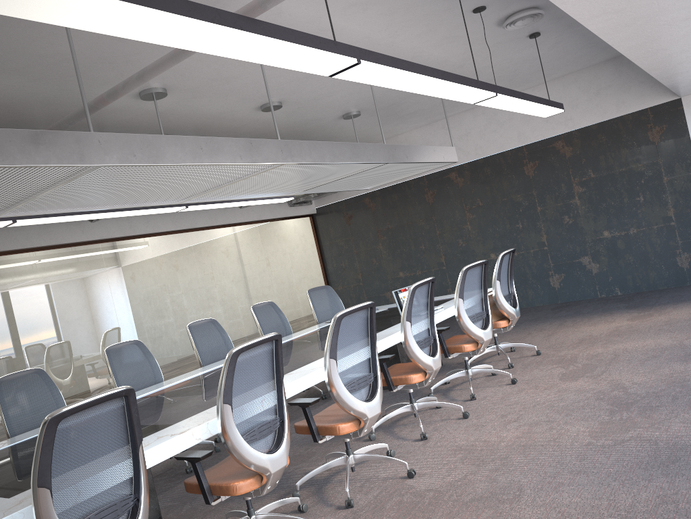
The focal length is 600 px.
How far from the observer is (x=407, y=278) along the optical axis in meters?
10.9

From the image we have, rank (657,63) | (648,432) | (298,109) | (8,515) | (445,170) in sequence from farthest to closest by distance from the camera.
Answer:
1. (445,170)
2. (298,109)
3. (657,63)
4. (648,432)
5. (8,515)

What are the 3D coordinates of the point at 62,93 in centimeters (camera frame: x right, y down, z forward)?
(-239, -140, 506)

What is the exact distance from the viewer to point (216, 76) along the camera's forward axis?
18.1 ft

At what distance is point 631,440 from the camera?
11.8ft

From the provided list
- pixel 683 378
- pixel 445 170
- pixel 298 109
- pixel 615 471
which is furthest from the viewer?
pixel 445 170

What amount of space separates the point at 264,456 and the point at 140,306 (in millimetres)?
5916

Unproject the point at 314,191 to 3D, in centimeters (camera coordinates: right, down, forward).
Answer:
(-38, -81, 718)

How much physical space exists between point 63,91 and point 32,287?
10.6ft

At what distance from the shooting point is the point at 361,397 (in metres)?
3.85

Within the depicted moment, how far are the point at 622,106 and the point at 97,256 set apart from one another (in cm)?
761

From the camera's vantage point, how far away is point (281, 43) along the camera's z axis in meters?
2.65

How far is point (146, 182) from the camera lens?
4.30 m

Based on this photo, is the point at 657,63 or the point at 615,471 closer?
the point at 615,471

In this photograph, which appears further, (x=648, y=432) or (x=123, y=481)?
(x=648, y=432)

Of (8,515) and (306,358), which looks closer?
(8,515)

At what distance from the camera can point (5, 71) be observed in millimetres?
4387

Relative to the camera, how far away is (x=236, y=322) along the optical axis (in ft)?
32.3

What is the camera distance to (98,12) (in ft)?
6.56

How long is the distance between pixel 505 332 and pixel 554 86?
3.86 meters

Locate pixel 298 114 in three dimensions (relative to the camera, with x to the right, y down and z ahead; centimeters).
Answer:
(-59, -183, 756)

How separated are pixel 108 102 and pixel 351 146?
6.91 feet

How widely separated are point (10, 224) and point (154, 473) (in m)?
2.60
